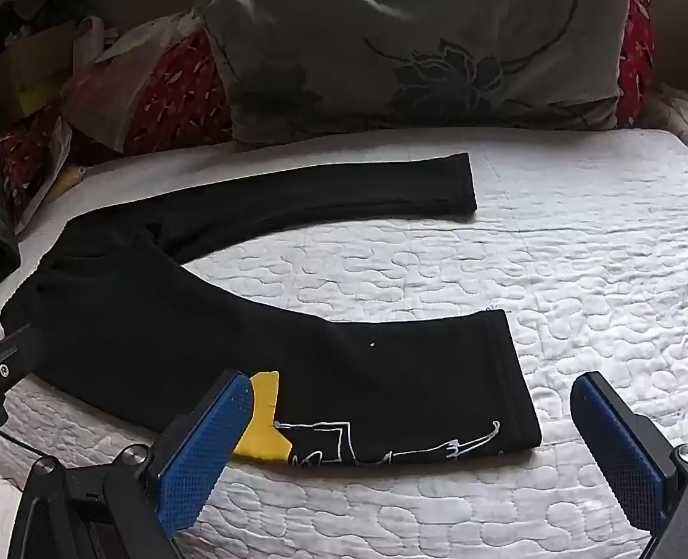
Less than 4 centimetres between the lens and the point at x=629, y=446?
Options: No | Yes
No
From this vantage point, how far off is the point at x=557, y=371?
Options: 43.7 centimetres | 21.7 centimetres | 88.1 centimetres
21.7 centimetres
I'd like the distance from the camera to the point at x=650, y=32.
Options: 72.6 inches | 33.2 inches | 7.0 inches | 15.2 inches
15.2 inches
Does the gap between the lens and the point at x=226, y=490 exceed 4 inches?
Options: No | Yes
Yes
